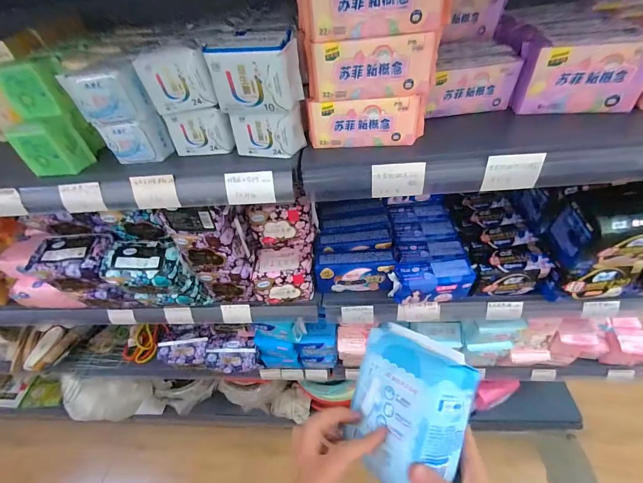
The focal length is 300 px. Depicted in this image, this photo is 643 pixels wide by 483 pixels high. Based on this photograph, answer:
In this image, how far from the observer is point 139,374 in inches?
42.81

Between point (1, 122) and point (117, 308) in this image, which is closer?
point (1, 122)

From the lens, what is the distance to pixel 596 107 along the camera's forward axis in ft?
1.442

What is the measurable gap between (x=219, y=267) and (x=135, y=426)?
1.203 metres

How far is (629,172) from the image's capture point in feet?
1.636

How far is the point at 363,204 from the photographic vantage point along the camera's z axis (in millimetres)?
769

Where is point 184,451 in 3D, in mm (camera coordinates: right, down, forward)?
(-639, 974, 1390)

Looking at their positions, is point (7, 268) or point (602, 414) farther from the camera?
point (602, 414)

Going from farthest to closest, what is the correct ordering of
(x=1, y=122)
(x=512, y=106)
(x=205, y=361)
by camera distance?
(x=205, y=361) > (x=1, y=122) > (x=512, y=106)

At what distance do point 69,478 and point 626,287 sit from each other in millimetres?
2066

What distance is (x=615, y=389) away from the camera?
125.7cm

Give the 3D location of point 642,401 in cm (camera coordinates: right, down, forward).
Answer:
(127.9, 64.0, 120.7)

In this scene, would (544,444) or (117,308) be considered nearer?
(117,308)

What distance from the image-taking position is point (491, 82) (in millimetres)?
453

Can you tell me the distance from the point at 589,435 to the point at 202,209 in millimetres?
1801

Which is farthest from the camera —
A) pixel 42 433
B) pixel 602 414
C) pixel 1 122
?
pixel 42 433

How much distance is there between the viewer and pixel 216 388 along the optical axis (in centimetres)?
119.3

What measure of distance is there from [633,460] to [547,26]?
166.3 centimetres

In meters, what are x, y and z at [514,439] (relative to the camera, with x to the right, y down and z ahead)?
(0.785, 0.809, 1.231)

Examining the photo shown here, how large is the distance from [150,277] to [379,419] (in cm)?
49.3

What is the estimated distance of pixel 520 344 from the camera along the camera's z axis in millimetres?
779

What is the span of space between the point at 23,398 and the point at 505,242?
2.002 m

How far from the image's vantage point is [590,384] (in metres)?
1.306
